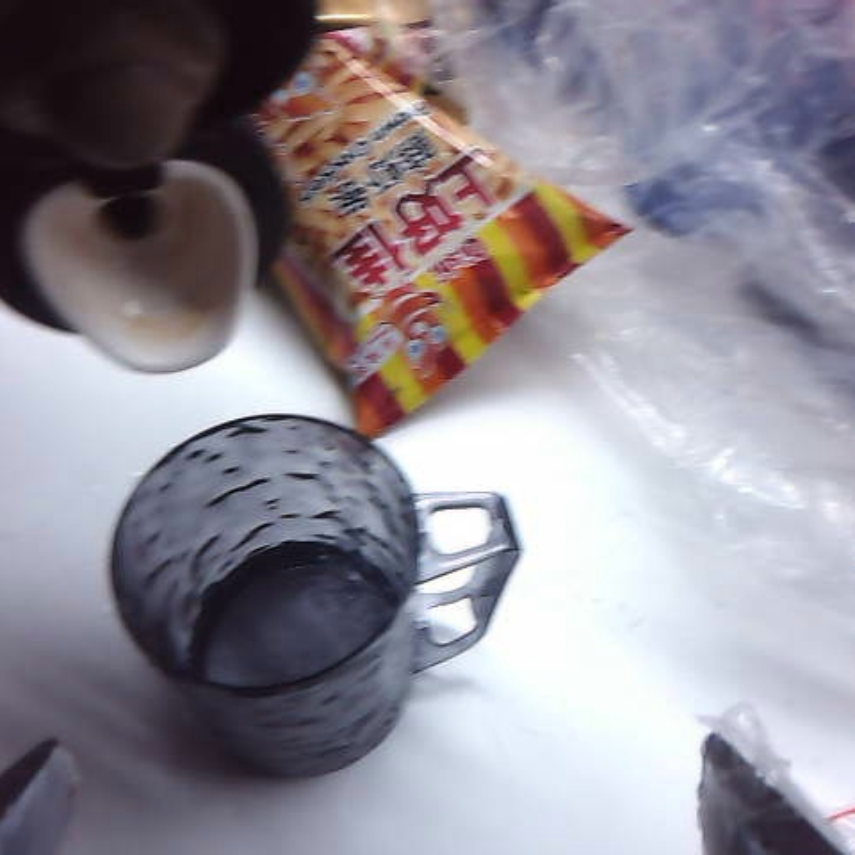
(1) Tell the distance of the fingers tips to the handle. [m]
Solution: 0.141
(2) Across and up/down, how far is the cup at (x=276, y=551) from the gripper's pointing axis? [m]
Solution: 0.057 left / 0.099 down
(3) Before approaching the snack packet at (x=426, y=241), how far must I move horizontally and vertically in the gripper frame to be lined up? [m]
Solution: 0.011 left / 0.025 down
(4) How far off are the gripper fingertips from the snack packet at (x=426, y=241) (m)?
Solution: 0.254
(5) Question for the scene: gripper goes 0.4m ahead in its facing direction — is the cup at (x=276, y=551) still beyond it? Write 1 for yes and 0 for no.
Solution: 0
